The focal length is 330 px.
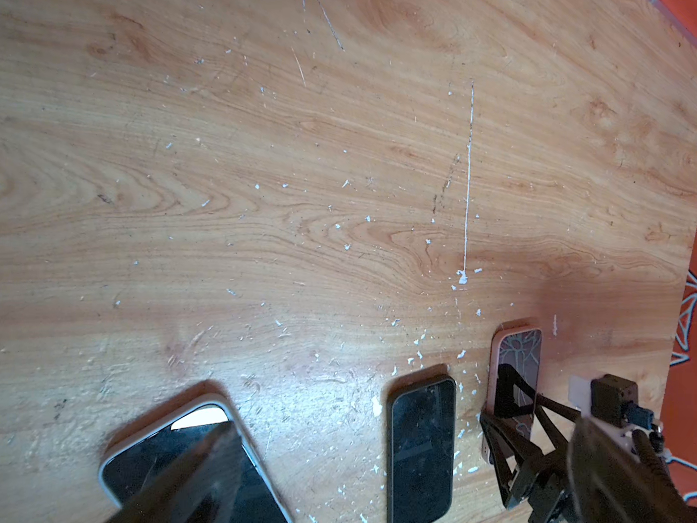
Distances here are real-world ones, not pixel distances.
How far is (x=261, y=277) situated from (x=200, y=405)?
3.41 inches

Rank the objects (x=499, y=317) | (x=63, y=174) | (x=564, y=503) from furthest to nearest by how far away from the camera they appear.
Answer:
(x=499, y=317), (x=564, y=503), (x=63, y=174)

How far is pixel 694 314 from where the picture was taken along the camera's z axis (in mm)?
568

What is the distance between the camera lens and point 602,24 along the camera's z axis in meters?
0.343

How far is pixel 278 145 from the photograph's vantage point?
243 millimetres

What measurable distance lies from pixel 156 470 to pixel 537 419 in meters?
0.403

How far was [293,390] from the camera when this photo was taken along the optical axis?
0.278 m

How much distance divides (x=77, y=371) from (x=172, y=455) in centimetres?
7.5

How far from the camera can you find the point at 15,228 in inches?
8.09

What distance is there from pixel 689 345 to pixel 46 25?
95.7 centimetres

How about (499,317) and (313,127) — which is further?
(499,317)

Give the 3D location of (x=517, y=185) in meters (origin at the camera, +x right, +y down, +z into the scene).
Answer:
(0.183, -0.077, 0.332)

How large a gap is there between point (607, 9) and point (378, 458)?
0.533 m

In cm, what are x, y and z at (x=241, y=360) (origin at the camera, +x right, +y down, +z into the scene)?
(-7.4, 6.6, 25.9)

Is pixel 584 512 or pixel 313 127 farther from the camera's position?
pixel 313 127

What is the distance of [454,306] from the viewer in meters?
0.327

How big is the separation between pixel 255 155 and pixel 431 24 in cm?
18.1

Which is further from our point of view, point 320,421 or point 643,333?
point 643,333

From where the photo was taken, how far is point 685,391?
1.897 ft

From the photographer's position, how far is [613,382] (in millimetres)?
264

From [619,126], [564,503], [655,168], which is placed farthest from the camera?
[655,168]

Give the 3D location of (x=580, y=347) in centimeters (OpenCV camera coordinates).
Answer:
(32.2, 11.2, 42.1)

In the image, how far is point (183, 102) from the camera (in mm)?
220
